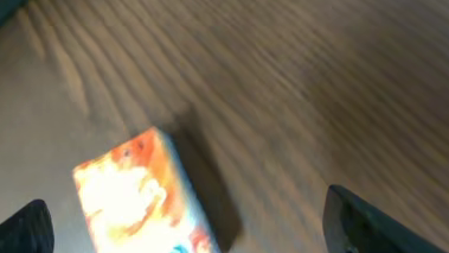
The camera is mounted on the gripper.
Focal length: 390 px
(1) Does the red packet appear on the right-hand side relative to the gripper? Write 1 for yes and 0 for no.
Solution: 0
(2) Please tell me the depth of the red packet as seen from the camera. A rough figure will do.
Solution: 19 centimetres
